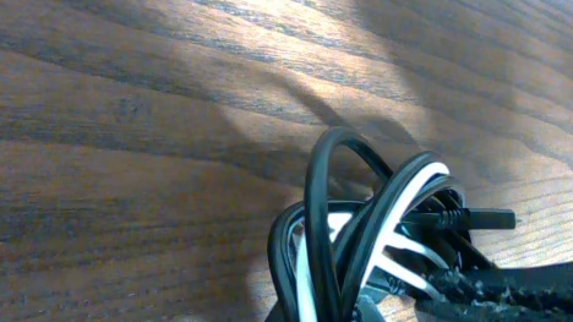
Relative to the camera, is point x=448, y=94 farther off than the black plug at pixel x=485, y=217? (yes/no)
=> Yes
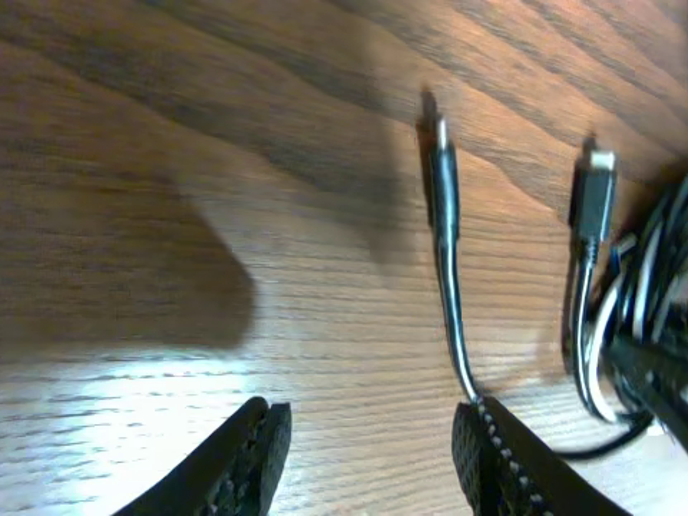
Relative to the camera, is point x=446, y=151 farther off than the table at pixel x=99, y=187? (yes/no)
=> Yes
